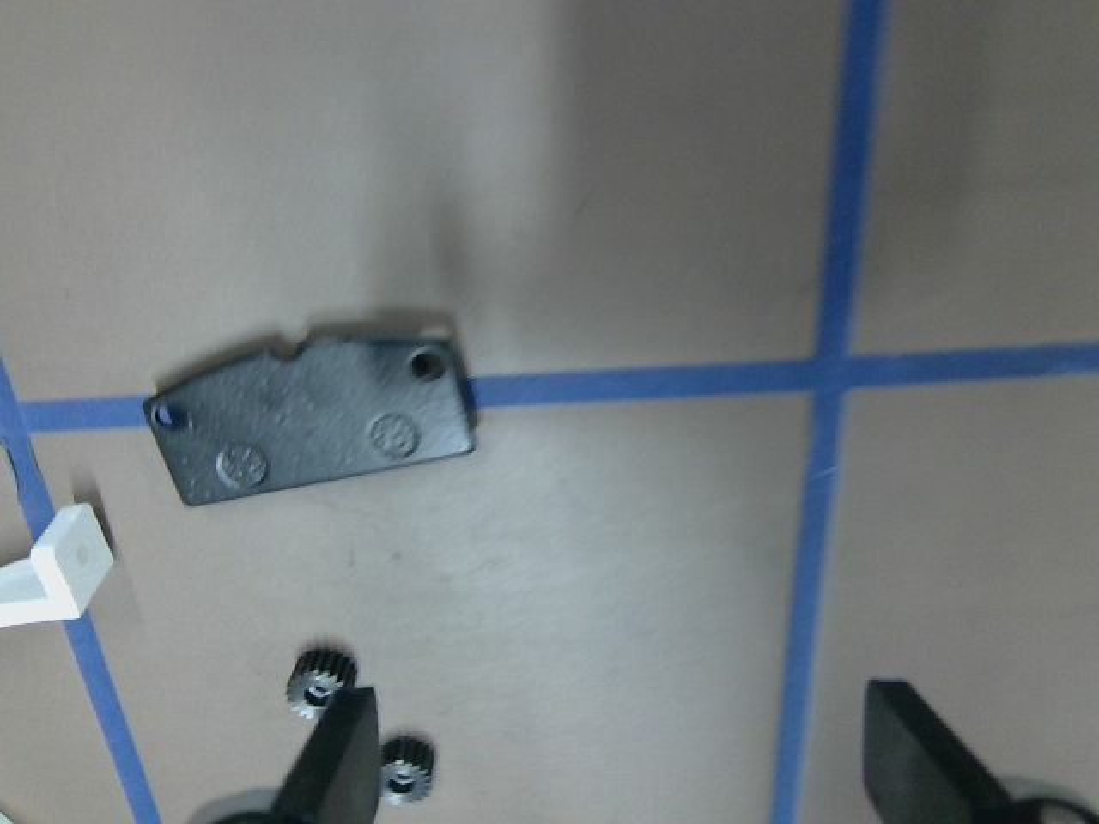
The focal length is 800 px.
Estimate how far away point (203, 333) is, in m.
0.221
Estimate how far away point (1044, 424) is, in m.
0.236
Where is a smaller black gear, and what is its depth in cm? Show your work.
Position in the image: (327, 670)
Edge pixels: (290, 702), (346, 654)
Span in pixels = √((346 - 290)² + (702 - 654)²) = 74 px
Real span ≈ 2.3 cm
Distance from the camera = focal length × real span / span in pixels = 800 × 2.3 / 74 = 24.9 cm
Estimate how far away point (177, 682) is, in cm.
27.0
